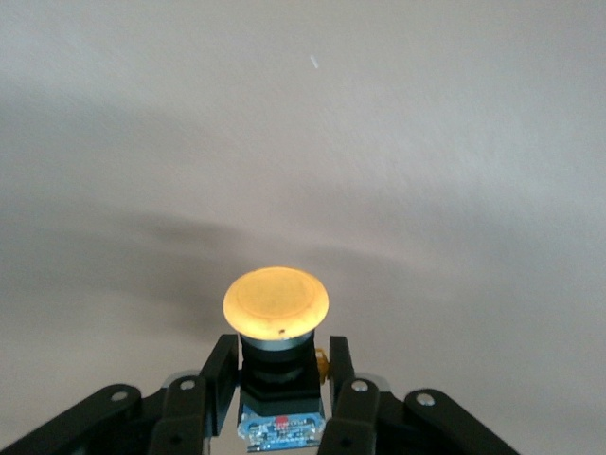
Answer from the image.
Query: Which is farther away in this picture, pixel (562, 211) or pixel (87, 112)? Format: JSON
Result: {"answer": "pixel (562, 211)"}
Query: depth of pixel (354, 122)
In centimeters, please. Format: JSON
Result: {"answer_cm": 22.9}
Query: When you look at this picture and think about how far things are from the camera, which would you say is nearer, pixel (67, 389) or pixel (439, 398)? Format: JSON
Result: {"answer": "pixel (439, 398)"}
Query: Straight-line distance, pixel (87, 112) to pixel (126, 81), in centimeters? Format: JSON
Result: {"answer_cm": 2.9}
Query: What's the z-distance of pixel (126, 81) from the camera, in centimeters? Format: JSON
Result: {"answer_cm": 20.8}
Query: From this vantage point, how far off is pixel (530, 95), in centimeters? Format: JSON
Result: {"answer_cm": 23.8}
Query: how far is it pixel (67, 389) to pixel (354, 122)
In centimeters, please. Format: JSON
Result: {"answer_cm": 26.2}
